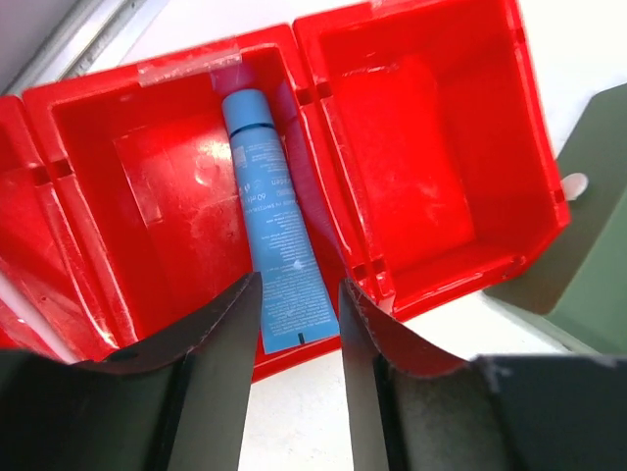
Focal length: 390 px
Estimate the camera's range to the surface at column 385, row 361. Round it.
0.07 m
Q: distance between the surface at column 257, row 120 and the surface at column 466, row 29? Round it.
0.14 m
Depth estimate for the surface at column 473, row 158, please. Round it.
0.26 m
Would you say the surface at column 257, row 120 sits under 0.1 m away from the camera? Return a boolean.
false
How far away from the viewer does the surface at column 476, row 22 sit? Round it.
0.22 m
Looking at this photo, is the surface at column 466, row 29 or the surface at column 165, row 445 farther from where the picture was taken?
the surface at column 466, row 29
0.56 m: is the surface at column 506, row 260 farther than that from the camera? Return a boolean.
false
